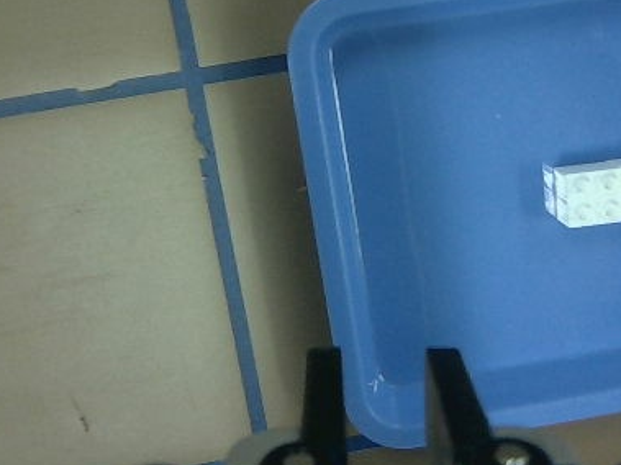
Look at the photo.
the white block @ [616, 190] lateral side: right
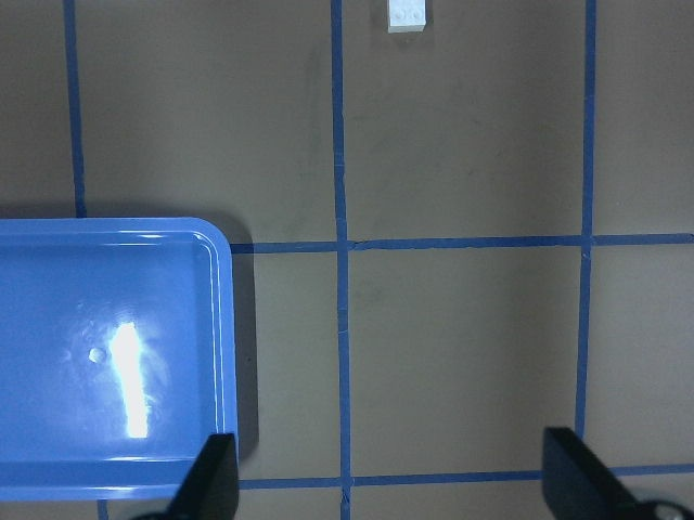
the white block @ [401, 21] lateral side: right
